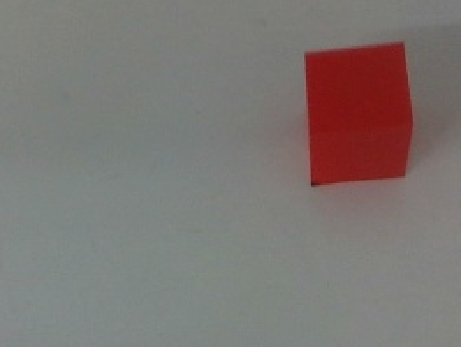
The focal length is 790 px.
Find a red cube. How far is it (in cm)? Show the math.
Position in the image: (358, 80)
Edges: (353, 48), (365, 178)
Span in the image = sqrt((365 - 353)^2 + (178 - 48)^2) = 131 px
True span: about 6.7 cm
Distance from the camera = focal length * true span / span in the image = 790 * 6.7 / 131 = 40.4 cm
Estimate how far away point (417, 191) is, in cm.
43.1
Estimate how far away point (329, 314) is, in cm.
41.0
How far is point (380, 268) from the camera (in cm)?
41.6
